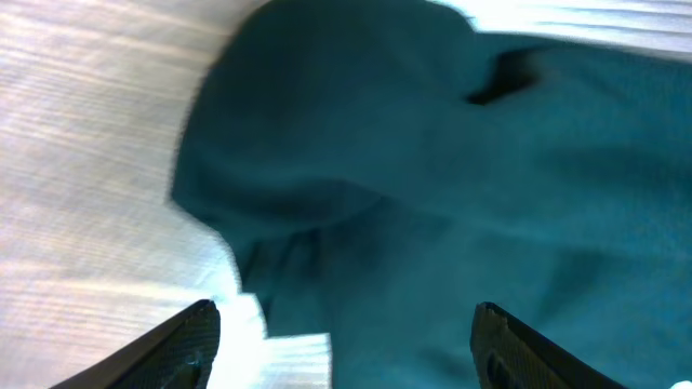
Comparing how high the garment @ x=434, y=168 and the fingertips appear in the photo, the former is higher.
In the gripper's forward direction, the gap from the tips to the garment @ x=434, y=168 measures 0.094 m.
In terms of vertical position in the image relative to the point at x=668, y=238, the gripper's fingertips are further down.
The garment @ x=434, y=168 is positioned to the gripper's right.
